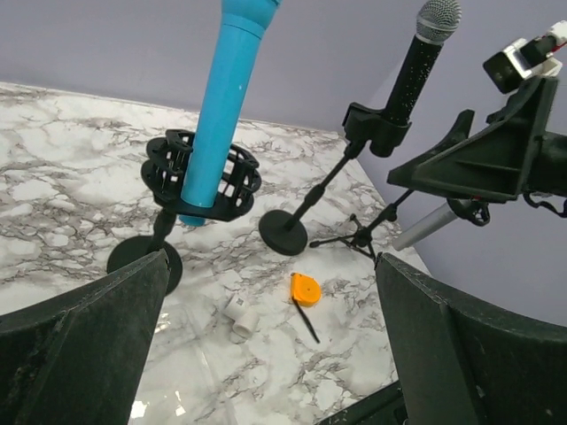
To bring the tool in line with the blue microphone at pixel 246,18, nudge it left.
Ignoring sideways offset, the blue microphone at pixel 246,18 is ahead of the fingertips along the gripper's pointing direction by 20.8 cm.
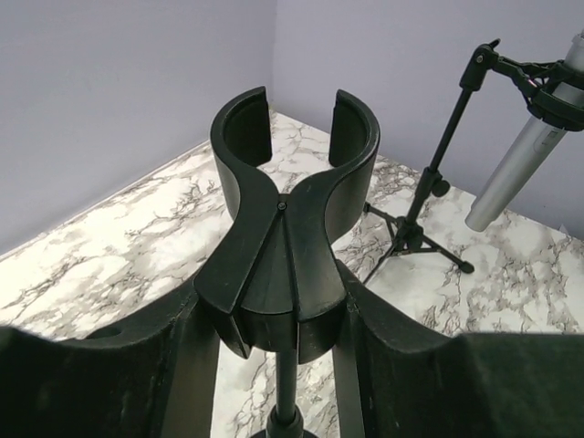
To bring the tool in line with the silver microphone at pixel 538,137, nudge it right.
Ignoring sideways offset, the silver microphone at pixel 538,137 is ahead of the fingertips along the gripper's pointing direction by 19.2 cm.
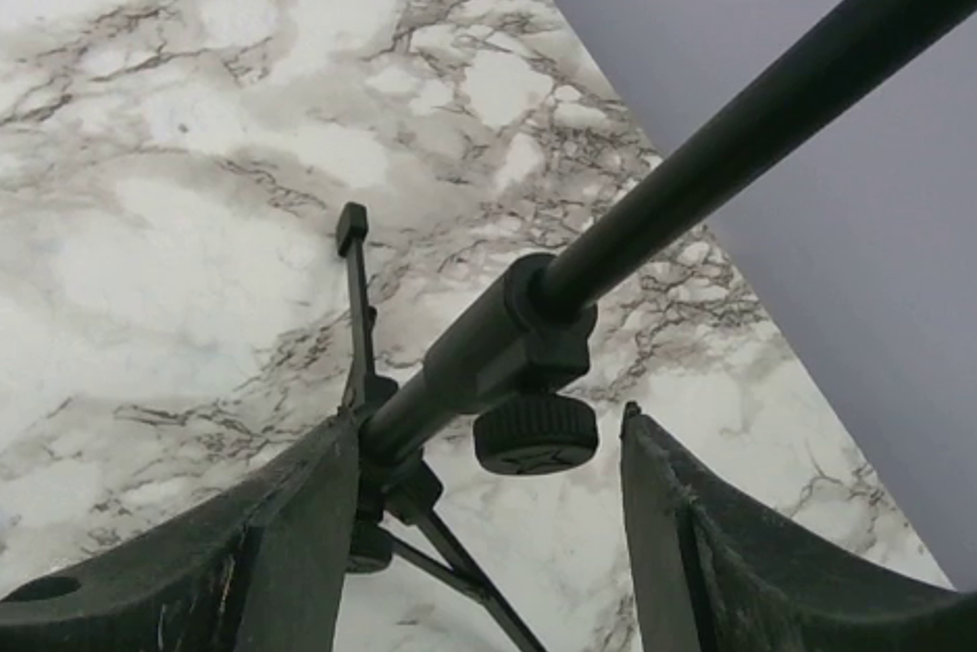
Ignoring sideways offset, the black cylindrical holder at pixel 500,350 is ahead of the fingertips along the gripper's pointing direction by 0.9 cm.
